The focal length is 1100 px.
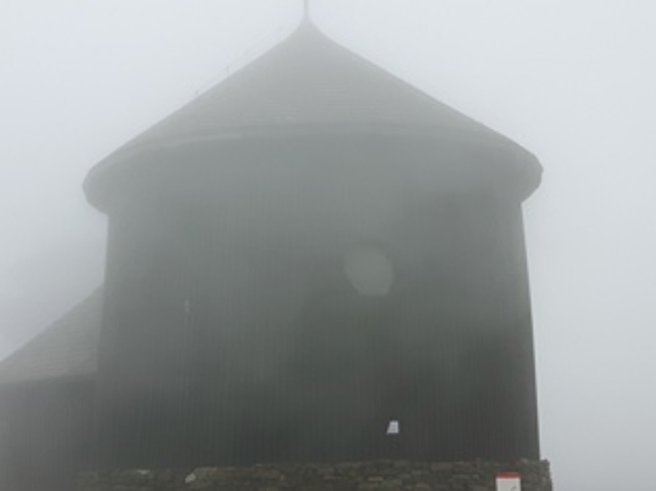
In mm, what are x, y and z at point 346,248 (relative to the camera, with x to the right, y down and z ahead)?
(265, 51, 15612)

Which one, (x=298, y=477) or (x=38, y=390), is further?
(x=38, y=390)

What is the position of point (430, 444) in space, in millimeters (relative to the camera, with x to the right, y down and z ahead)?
(1411, 2754, 15118)

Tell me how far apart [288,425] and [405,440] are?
5.30 feet

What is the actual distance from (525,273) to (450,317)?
7.35ft

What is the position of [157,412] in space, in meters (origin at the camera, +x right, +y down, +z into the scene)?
(-2.47, 2.43, 15.82)

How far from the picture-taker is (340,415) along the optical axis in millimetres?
14985

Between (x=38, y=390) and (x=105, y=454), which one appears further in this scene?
(x=38, y=390)

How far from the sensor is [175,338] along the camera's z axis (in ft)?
52.3

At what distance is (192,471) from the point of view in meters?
15.2

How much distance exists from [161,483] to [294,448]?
203cm

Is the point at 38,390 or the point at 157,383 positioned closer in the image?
the point at 157,383

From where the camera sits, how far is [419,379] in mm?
15327

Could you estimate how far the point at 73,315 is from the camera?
23843mm

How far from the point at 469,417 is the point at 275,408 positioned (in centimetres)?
277

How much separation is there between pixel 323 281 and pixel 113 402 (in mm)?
3841

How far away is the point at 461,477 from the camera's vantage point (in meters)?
15.1

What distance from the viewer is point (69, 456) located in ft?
67.5

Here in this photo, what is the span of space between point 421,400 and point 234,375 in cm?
264

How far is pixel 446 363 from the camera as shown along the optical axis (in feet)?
51.2

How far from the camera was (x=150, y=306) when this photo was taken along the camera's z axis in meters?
16.4
